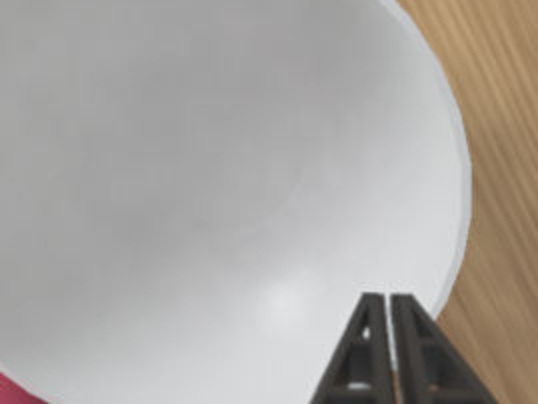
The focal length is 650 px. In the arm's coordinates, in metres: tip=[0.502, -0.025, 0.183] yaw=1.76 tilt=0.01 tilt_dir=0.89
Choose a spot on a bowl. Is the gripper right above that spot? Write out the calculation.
Bowl: at (171, 161)
Spot straight below the gripper: (367, 139)
Offset right in the image ≈ -0.078 m
Offset up in the image ≈ -0.014 m
Image right, in the arm's axes = (cos(yaw), sin(yaw)) = (cos(1.76), sin(1.76)) = (-0.188, 0.982)
Image up, in the arm's axes = (-sin(yaw), cos(yaw)) = (-0.982, -0.188)
Move = offset right * image right + offset up * image up = -0.078 * (-0.188, 0.982) + (-0.014) * (-0.982, -0.188) = (0.028, -0.074) m
Target = tip + move = (0.502, -0.025) + (0.028, -0.074) = (0.530, -0.099) m
Length of the move = sqrt(0.028^2 + (-0.074)^2) = 0.079 m
Lined up (within 0.02 m)? 0.079 >= 0.02, so no
